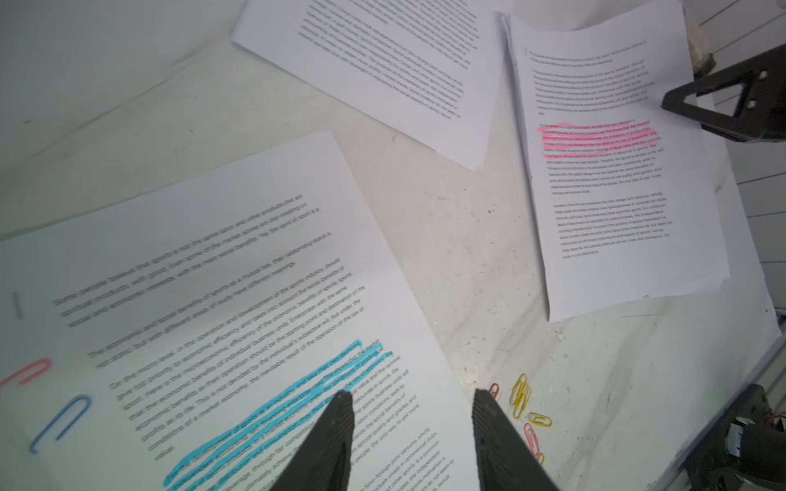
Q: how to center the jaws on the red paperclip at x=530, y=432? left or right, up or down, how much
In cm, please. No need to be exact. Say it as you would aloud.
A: Eleven centimetres right / seventeen centimetres down
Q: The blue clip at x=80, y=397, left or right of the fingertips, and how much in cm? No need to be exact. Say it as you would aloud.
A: Seventeen centimetres left
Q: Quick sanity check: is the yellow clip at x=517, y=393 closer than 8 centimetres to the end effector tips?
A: Nope
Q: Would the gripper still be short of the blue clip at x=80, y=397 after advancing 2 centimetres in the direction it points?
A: Yep
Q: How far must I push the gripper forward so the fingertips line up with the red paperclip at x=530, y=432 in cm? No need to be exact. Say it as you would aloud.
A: Nine centimetres
